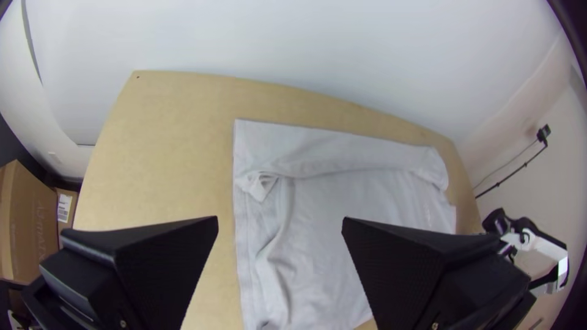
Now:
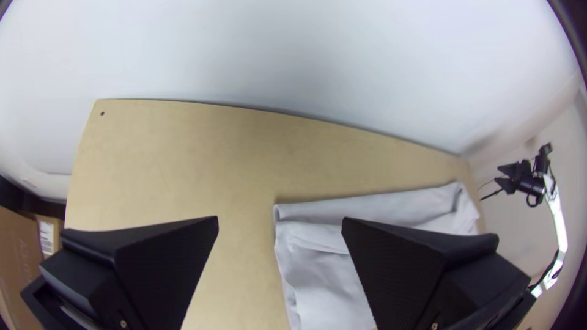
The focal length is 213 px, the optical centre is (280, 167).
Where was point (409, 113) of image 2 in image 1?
[362, 83]
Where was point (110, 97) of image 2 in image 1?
[143, 70]
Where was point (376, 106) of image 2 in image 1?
[325, 75]
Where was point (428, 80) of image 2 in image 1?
[364, 50]
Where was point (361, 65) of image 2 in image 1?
[299, 42]
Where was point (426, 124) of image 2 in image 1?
[385, 94]
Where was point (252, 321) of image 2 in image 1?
[205, 191]
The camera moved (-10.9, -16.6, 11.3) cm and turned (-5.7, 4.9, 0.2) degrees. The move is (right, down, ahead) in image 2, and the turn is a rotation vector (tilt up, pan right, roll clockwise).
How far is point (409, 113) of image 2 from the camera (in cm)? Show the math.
In image 1: (362, 83)
Lens distortion: too large to triangulate
Estimated depth ≈ 40.1 cm
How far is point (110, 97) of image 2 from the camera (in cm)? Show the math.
In image 1: (143, 70)
Lens distortion: too large to triangulate
Estimated depth ≈ 22.5 cm
